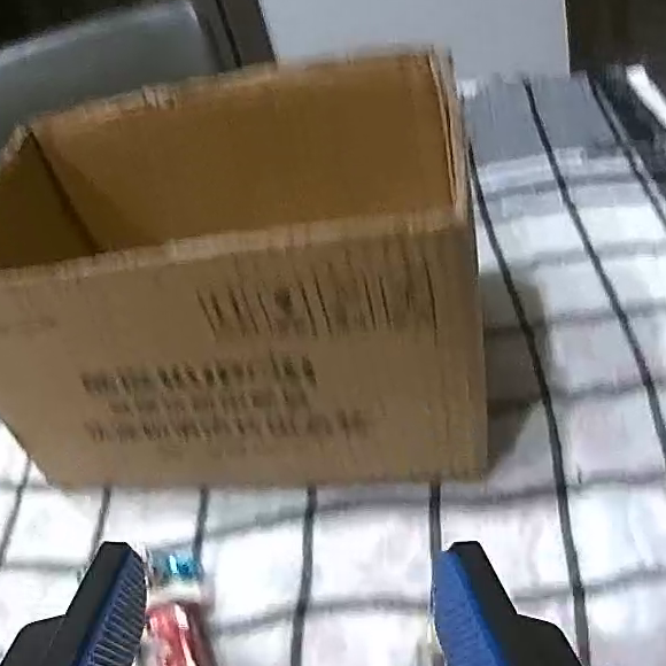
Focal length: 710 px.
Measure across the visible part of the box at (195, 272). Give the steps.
Actual size ≈ 20.2 cm
Edges: (181, 85), (212, 484)
Size in pixels = √((212 - 181)² + (484 - 85)²) = 400 px
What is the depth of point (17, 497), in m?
0.39
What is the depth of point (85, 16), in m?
3.06
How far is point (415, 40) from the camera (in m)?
1.28
